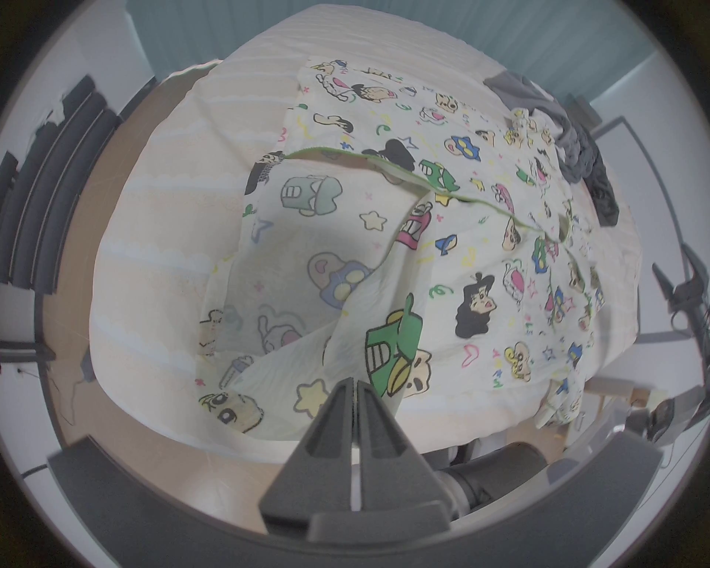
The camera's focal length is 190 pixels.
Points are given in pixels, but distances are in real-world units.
The direct distance between the spot at pixel column 413, row 257 and the spot at pixel column 403, row 409 works out to 11.9 centimeters.
The direct distance between the spot at pixel column 214, row 297 and the spot at pixel column 508, row 340 works out to 26.4 centimeters.
Straight-line distance, the spot at pixel column 208, row 179 to the spot at pixel column 341, row 179: 12.6 centimeters.
In this image, the depth of the spot at pixel column 214, row 297 is roughly 12.2 centimeters.
